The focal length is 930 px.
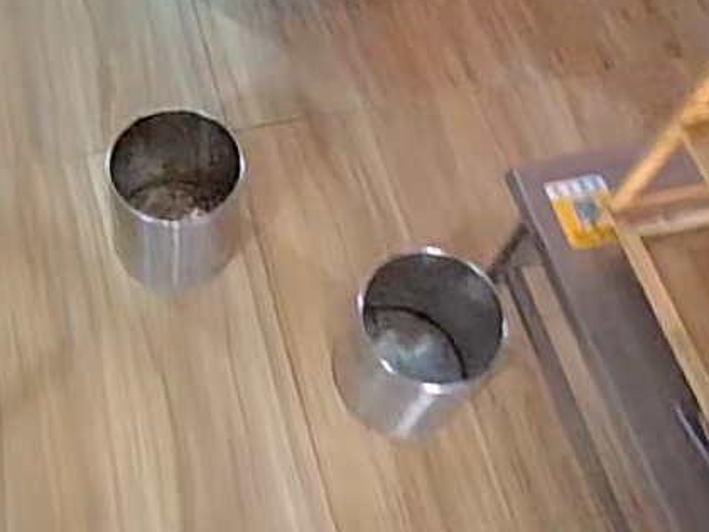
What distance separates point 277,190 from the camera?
1.622 m

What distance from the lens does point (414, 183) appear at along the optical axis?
1.700 m

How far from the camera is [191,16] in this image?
174.5 centimetres

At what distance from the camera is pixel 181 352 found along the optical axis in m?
1.481

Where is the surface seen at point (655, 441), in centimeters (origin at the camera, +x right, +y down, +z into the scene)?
(32.3, 18.7, 111.3)

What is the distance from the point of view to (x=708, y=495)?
1.066 meters

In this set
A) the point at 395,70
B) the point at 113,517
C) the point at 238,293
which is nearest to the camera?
the point at 113,517

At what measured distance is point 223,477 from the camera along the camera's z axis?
1.425 m

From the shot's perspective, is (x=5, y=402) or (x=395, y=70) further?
(x=395, y=70)

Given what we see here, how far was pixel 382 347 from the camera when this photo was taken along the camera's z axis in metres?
1.552

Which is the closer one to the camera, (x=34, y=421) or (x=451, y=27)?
(x=34, y=421)

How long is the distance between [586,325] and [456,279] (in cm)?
28.9

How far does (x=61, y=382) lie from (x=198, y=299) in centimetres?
25.4

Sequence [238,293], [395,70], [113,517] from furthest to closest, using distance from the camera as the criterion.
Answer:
[395,70]
[238,293]
[113,517]

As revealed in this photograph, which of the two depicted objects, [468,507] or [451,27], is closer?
[468,507]

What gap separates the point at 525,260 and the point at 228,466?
0.532m

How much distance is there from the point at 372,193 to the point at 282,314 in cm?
28.6

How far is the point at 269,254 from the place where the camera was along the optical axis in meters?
1.581

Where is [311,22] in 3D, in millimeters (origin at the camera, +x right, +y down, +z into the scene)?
(-82, -469, 1774)

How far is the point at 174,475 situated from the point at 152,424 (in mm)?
81

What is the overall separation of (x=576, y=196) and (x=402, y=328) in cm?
43.4

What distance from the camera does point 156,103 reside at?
1.644 meters

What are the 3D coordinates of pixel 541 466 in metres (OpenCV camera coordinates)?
(0.276, 0.300, 1.526)
